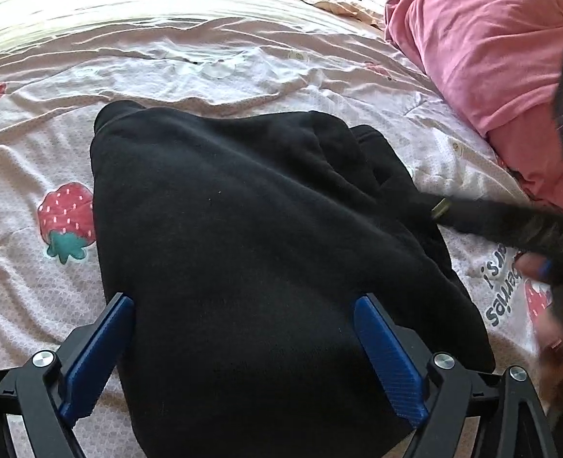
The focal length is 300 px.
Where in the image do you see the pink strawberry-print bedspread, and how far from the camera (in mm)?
(2, 183), 167 mm

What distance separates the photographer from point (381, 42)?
1.746 ft

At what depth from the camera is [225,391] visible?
0.091 metres

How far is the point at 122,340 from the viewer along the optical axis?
0.090 meters

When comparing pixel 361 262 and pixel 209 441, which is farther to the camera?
pixel 361 262

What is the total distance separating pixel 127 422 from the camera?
115 mm

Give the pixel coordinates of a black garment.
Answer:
(254, 280)

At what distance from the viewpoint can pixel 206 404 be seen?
3.47 inches

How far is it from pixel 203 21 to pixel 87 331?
0.504 metres

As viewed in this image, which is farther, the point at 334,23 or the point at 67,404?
the point at 334,23

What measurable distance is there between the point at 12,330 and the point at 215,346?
0.142 m

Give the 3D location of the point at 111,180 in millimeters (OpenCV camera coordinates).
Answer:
(-89, -26, 138)

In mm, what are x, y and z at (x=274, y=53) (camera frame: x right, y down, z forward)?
(-3, -252, 380)

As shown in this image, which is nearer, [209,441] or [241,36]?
[209,441]

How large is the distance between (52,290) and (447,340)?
227 mm

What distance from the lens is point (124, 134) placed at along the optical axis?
15.8 cm

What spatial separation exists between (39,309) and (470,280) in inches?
12.69

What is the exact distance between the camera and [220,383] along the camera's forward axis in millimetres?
92

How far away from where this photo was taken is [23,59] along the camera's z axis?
25.4cm

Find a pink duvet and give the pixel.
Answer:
[496,47]
